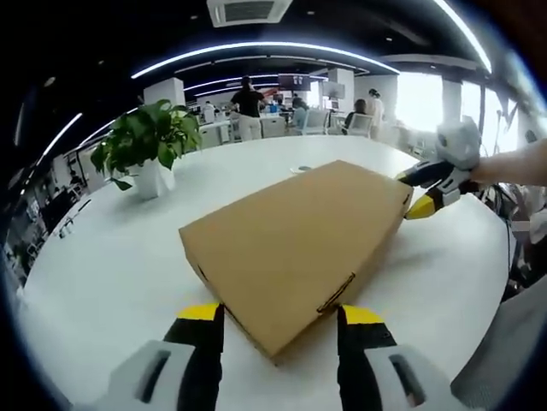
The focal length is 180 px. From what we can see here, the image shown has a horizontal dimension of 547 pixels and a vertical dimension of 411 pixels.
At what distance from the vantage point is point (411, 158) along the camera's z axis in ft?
2.295

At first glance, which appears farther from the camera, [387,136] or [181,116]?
[387,136]

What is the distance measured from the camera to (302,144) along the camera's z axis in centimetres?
82.3

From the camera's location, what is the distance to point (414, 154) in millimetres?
2906

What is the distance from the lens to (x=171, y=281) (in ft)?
0.731

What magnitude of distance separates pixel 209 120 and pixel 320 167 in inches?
211.49

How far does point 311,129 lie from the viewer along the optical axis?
7.847 ft

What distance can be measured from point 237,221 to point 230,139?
3102 millimetres

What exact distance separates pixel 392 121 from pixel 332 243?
509.0 centimetres

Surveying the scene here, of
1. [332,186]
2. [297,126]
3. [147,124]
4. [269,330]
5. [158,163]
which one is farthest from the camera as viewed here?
[297,126]

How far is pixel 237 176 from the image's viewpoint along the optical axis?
1.691 feet

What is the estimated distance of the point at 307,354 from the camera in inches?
5.79

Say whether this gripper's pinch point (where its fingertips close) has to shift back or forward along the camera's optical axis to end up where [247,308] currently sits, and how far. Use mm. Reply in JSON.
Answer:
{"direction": "back", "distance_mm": 26}

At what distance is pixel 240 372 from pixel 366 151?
0.900 metres

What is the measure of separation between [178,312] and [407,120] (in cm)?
518.0

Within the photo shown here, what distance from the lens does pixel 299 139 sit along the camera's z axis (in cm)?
90.2

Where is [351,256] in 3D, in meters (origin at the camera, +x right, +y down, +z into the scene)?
(0.053, 0.025, 0.129)

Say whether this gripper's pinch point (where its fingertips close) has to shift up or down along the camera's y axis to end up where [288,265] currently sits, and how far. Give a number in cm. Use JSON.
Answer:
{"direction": "up", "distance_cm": 2.1}

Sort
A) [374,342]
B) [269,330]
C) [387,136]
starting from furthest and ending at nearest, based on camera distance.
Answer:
[387,136], [269,330], [374,342]

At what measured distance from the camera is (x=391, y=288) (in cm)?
19.7

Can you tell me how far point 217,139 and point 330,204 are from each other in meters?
3.067

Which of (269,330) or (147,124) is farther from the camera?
(147,124)

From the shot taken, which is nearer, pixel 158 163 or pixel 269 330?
pixel 269 330

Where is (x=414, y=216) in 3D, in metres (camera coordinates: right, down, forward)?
(0.183, -0.010, 0.201)

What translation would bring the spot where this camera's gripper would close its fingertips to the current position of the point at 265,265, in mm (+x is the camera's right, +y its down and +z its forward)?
(-9, -21, -1)

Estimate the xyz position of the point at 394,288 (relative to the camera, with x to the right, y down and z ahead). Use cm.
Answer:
(15.1, 8.7, 19.6)

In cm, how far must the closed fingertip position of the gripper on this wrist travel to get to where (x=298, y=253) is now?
3.3
